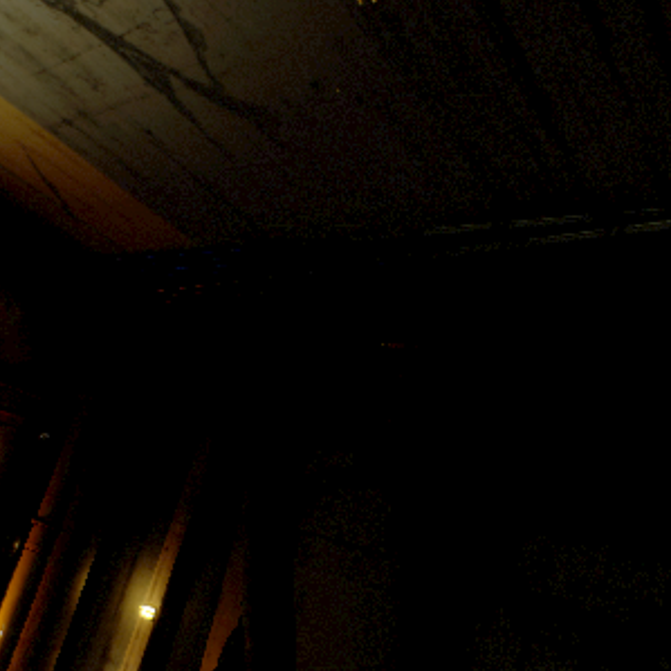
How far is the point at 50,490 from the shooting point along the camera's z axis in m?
6.22

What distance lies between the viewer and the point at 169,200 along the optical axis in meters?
5.58

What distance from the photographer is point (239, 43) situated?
3.74 m

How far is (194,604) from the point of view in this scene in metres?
6.71

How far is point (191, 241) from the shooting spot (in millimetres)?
6184

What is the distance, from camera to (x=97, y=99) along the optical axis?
455 centimetres

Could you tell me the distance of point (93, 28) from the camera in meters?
3.92

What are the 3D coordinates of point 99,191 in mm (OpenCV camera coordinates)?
(-1940, -1115, 5783)

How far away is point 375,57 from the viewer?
11.8 feet

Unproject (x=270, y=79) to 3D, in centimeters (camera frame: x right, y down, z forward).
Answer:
(-38, -129, 393)

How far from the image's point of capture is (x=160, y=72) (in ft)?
13.5
